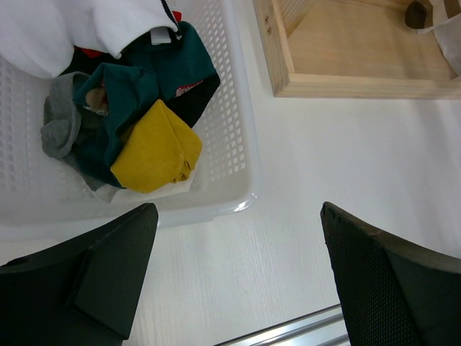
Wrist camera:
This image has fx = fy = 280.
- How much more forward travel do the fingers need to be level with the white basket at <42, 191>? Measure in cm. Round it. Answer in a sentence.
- The white basket at <42, 191> lies ahead of the gripper tips, along the gripper axis, by 10 cm.
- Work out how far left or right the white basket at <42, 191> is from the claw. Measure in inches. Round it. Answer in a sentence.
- Measured left/right from the fingertips, the white basket at <42, 191> sits 9 in left.
